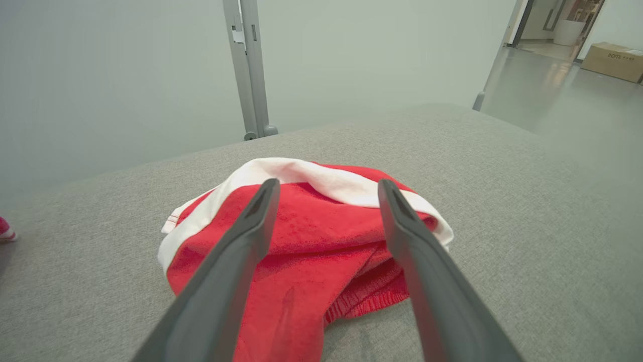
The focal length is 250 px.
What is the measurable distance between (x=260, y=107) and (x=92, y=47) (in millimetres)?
330

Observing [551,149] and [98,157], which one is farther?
[98,157]

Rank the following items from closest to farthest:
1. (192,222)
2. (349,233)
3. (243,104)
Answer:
(349,233), (192,222), (243,104)

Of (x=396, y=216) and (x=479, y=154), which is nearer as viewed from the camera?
(x=396, y=216)

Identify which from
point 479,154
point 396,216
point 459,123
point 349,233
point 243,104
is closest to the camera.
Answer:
point 396,216

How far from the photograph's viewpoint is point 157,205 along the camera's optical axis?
252mm

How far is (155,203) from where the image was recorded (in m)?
0.25

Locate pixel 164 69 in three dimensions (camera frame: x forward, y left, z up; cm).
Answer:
(48.0, 31.4, 20.6)

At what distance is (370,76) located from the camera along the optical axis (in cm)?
74.4

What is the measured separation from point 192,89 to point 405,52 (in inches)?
24.51

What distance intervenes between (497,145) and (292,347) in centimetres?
41.4

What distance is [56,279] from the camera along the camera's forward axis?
6.93 inches

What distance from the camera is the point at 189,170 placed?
305mm

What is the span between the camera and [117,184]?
0.884ft

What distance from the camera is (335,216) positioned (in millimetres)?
152

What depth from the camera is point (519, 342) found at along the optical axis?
6.48 inches

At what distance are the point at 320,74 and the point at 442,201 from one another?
50.7 cm

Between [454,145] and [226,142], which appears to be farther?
[226,142]

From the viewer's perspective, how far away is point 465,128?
429mm

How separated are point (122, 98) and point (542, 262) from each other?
0.68m

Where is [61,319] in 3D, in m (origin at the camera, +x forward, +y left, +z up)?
(0.157, 0.182, -0.103)

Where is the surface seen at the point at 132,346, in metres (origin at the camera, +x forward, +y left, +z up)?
(0.153, 0.125, -0.115)

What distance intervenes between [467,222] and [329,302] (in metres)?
0.19
